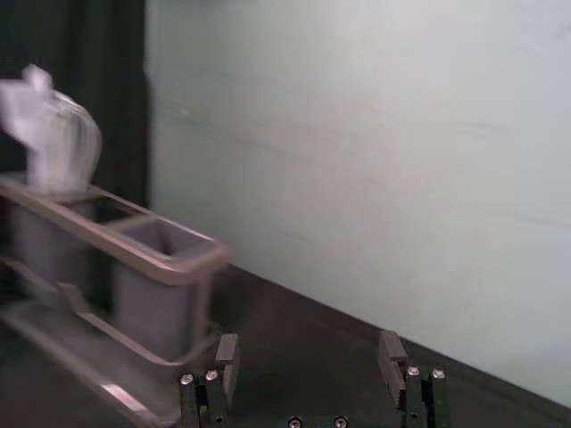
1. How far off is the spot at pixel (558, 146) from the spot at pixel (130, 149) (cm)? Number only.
95.2
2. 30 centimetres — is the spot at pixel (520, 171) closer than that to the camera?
no
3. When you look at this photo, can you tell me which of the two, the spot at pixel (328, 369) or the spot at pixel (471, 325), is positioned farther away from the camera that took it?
spot at pixel (471, 325)
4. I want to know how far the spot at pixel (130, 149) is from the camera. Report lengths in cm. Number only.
94.7
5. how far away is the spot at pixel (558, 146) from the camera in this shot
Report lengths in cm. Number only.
59.2
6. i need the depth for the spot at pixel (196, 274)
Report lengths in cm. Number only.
23.7
